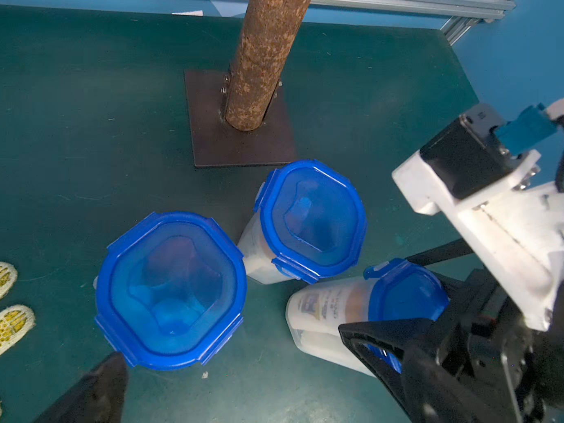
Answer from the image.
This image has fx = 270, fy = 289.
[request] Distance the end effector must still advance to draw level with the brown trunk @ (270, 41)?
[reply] 22.0 cm in the pointing direction.
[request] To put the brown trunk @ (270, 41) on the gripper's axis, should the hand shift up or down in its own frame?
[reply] Move up.
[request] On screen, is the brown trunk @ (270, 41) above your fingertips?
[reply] Yes.
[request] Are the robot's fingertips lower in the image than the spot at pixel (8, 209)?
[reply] Yes.
